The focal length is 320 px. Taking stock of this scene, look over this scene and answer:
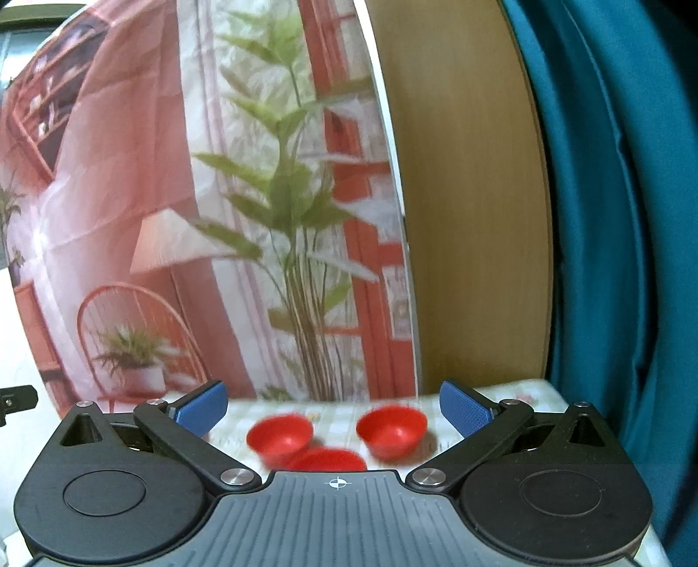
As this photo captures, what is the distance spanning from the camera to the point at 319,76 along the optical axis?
0.509m

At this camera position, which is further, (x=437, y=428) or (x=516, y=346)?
(x=516, y=346)

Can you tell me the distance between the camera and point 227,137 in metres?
0.557

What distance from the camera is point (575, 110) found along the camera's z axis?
0.384m

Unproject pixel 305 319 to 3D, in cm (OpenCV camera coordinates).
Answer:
(-6.3, 2.9, 67.6)

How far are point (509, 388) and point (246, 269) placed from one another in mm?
604

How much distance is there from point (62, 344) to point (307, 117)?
0.947m

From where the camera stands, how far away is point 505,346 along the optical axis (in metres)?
0.627

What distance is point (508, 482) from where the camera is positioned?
5.0cm

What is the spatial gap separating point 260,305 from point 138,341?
1.232 feet

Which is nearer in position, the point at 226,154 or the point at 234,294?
the point at 226,154

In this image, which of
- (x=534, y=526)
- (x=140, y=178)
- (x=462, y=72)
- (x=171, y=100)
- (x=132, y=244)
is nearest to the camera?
(x=534, y=526)

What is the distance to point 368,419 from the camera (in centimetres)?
53.6

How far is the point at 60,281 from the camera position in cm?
67.7

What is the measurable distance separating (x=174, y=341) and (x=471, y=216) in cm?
73.0

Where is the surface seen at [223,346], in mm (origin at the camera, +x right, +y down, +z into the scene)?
(-263, 96, 731)

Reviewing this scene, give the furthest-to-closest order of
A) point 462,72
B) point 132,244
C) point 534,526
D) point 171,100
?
point 132,244 → point 171,100 → point 462,72 → point 534,526

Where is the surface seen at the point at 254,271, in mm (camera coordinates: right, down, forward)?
(-166, -68, 650)

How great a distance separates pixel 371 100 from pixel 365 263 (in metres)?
0.317

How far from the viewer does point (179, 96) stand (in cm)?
52.8

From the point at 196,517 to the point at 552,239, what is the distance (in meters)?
0.687

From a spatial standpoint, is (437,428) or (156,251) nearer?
(437,428)

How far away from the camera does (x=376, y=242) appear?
1.975ft
